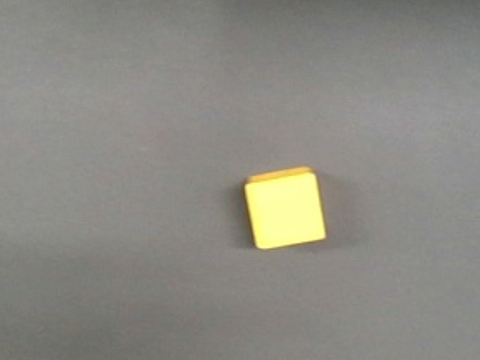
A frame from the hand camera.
(1) Give me the width of the yellow block at (283, 199), please.
A) 51 mm
B) 101 mm
C) 26 mm
Solution: A)
(2) what depth is the yellow block at (283, 199) at
A) 1177 mm
B) 472 mm
C) 1859 mm
D) 746 mm
Solution: B)
